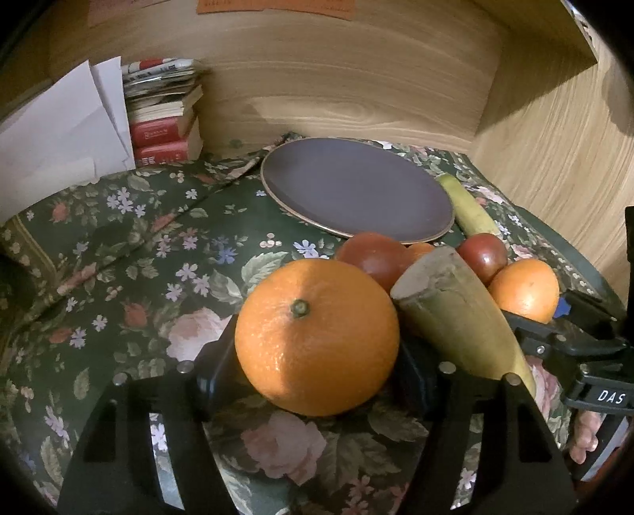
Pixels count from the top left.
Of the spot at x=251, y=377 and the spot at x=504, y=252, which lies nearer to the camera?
the spot at x=251, y=377

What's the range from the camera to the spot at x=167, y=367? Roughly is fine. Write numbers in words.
ten centimetres

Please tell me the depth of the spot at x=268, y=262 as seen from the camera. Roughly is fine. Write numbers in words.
sixteen centimetres

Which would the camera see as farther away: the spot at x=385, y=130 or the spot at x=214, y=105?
the spot at x=385, y=130

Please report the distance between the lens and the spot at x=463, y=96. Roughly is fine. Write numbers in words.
thirty-two centimetres

